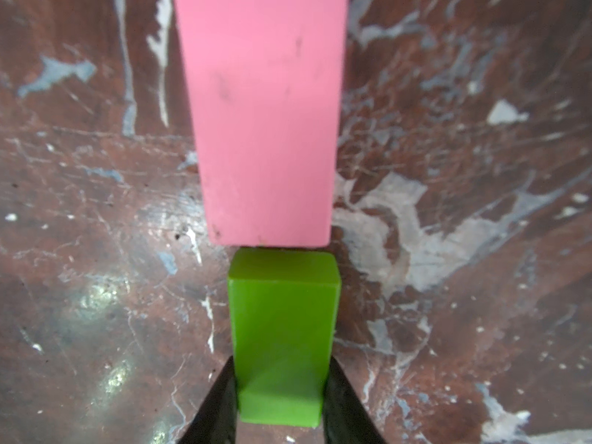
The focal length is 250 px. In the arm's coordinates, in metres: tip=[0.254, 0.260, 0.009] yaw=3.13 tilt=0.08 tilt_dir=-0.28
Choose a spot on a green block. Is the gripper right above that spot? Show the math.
Green block: pixel (283, 326)
Going straight down, the gripper lands at: (281, 365)
Offset right in the picture ≈ 0.002 m
Offset up in the picture ≈ 0.032 m
Picture right, in the arm's axes = (cos(yaw), sin(yaw)) = (cos(3.13), sin(3.13)) = (-1.000, 0.012)
Picture up, in the arm's axes = (-sin(yaw), cos(yaw)) = (-0.012, -1.000)
Move = offset right × picture right + offset up × picture up = 0.002 × (-1.000, 0.012) + 0.032 × (-0.012, -1.000) = (-0.002, -0.032) m
Goal = tip + move = (0.254, 0.260) + (-0.002, -0.032) = (0.252, 0.228) m
Length of the move = √((-0.002)² + (-0.032)²) = 0.032 m
Lined up (within 0.02 m)? 0.032 ≥ 0.02, so no
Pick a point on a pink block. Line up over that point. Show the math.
Pink block: pixel (263, 115)
Going straight down, the gripper lands at: (281, 365)
Offset right in the picture ≈ -0.002 m
Offset up in the picture ≈ 0.084 m
Picture right, in the arm's axes = (cos(yaw), sin(yaw)) = (cos(3.13), sin(3.13)) = (-1.000, 0.012)
Picture up, in the arm's axes = (-sin(yaw), cos(yaw)) = (-0.012, -1.000)
Move = offset right × picture right + offset up × picture up = -0.002 × (-1.000, 0.012) + 0.084 × (-0.012, -1.000) = (0.001, -0.084) m
Goal = tip + move = (0.254, 0.260) + (0.001, -0.084) = (0.255, 0.176) m
Length of the move = √(0.001² + (-0.084)²) = 0.084 m
Lined up before the move (within 0.02 m)? 0.084 ≥ 0.02, so no
